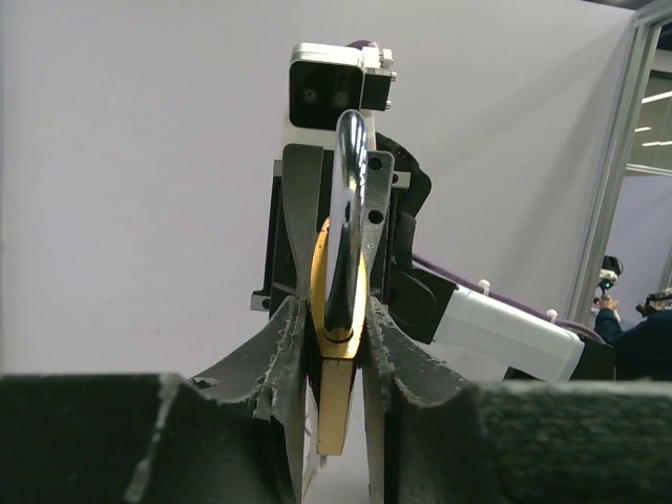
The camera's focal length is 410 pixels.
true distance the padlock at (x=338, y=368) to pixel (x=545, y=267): 72.3cm
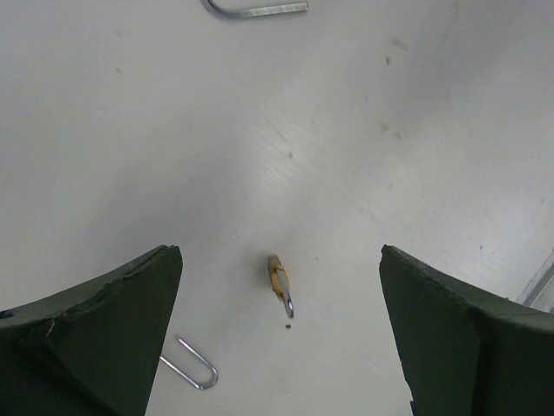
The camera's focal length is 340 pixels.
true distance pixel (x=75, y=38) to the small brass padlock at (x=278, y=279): 23.5cm
